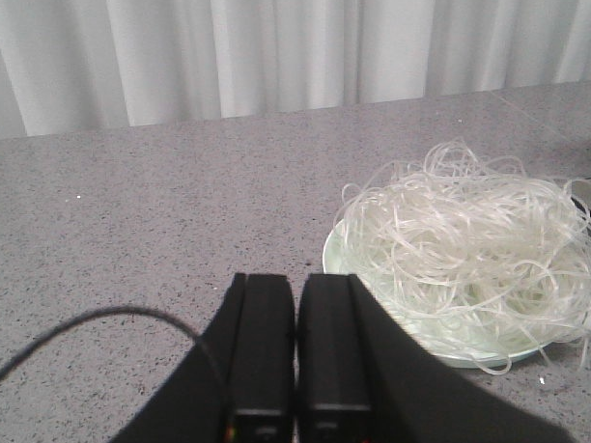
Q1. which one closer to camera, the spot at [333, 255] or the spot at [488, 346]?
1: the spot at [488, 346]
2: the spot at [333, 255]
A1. 1

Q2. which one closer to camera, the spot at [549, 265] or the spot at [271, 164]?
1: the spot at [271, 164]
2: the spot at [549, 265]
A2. 2

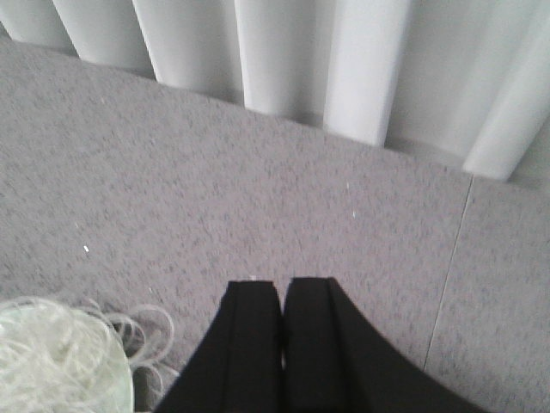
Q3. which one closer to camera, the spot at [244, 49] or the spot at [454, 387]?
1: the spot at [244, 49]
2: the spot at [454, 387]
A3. 2

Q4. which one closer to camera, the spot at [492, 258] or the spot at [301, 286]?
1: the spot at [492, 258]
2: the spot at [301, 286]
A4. 2

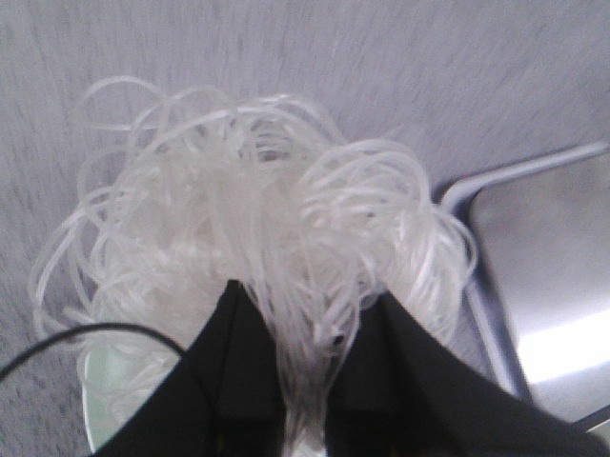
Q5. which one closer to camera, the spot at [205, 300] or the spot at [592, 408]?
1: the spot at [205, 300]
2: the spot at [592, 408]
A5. 1

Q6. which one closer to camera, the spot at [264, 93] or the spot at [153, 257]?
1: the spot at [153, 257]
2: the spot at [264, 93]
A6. 1

